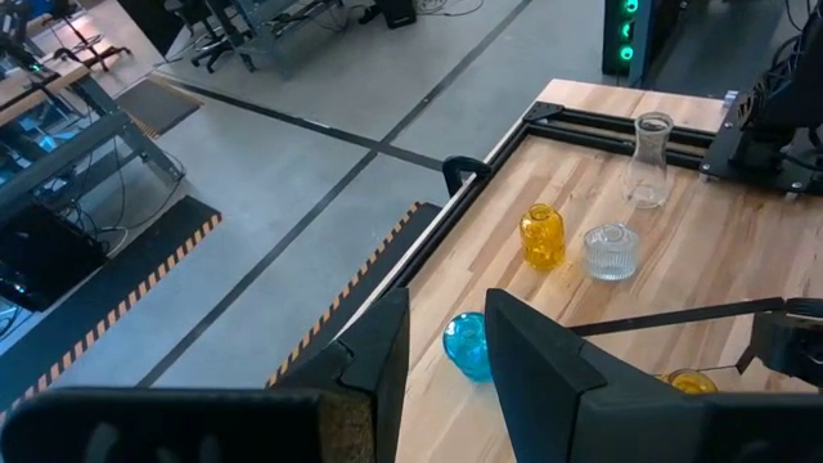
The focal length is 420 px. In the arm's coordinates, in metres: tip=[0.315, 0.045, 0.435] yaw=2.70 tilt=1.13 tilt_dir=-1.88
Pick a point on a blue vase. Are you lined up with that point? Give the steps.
Blue vase: at (464, 335)
Going straight down, the gripper lands: below the picture
Gap right in the picture ≈ -0.047 m
Gap up in the picture ≈ 0.195 m
Picture right, in the arm's axes = (cos(yaw), sin(yaw)) = (cos(2.70), sin(2.70)) = (-0.904, 0.427)
Picture up, in the arm's axes = (-sin(yaw), cos(yaw)) = (-0.427, -0.904)
Move = gap right * picture right + gap up * picture up = -0.047 * (-0.904, 0.427) + 0.195 * (-0.427, -0.904) = (-0.041, -0.196) m
Goal = tip + move = (0.315, 0.045) + (-0.041, -0.196) = (0.274, -0.151) m
Length of the move = sqrt((-0.041)^2 + (-0.196)^2) = 0.200 m
Lined up (within 0.02 m)? 0.200 >= 0.02, so no
